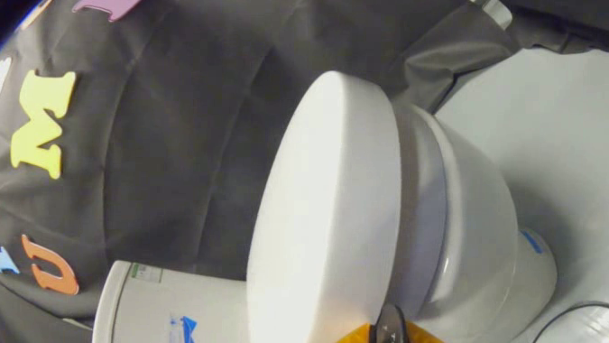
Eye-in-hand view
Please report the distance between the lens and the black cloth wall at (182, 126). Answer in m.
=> 0.878 m.
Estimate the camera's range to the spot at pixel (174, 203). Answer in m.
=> 0.976 m.
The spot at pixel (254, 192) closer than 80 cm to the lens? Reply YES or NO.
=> NO.
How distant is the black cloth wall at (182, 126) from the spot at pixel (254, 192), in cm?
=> 38.4 cm.
